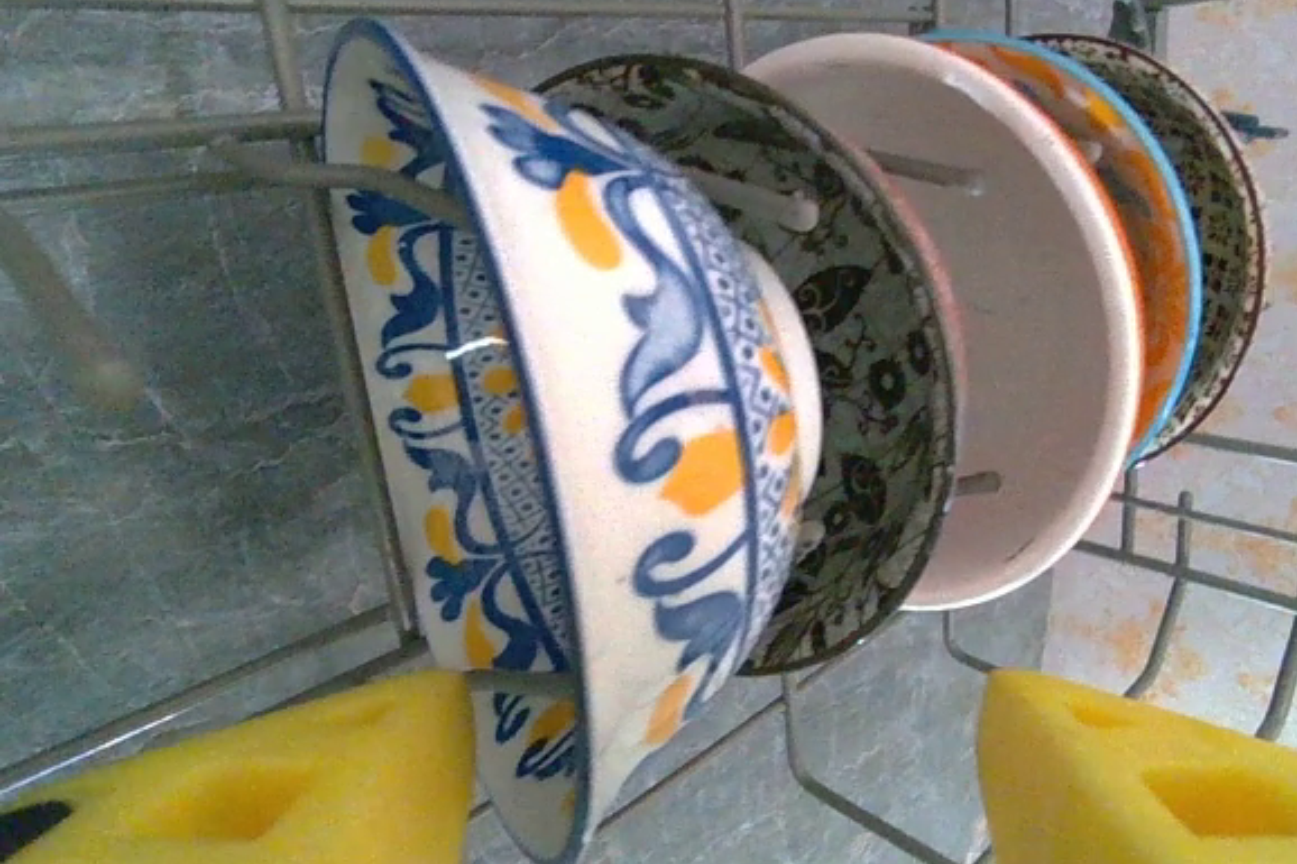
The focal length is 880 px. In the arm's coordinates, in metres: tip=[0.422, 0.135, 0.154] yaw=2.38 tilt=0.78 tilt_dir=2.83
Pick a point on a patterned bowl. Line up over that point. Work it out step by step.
Patterned bowl: pixel (575, 375)
Going straight down, the gripper lands at: (684, 684)
Error right in the image ≈ -0.014 m
Error up in the image ≈ 0.036 m
Image right, in the arm's axes = (cos(yaw), sin(yaw)) = (cos(2.38), sin(2.38)) = (-0.724, 0.690)
Image up, in the arm's axes = (-sin(yaw), cos(yaw)) = (-0.690, -0.724)
Move = error right · image right + error up · image up = -0.014 · (-0.724, 0.690) + 0.036 · (-0.690, -0.724) = (-0.015, -0.036) m
Target = tip + move = (0.422, 0.135) + (-0.015, -0.036) = (0.407, 0.099) m
Length of the move = √((-0.015)² + (-0.036)²) = 0.039 m
Lined up before the move (within 0.02 m)? 0.039 ≥ 0.02, so no
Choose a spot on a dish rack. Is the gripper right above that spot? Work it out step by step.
Dish rack: pixel (138, 725)
Going straight down, the gripper lands at: (684, 684)
Error right in the image ≈ -0.039 m
Error up in the image ≈ -0.046 m
Image right, in the arm's axes = (cos(yaw), sin(yaw)) = (cos(2.38), sin(2.38)) = (-0.724, 0.690)
Image up, in the arm's axes = (-sin(yaw), cos(yaw)) = (-0.690, -0.724)
Move = error right · image right + error up · image up = -0.039 · (-0.724, 0.690) + (-0.046) · (-0.690, -0.724) = (0.060, 0.006) m
Target = tip + move = (0.422, 0.135) + (0.060, 0.006) = (0.482, 0.141) m
Length of the move = √(0.060² + 0.006²) = 0.060 m
Lined up (within 0.02 m)? 0.060 ≥ 0.02, so no
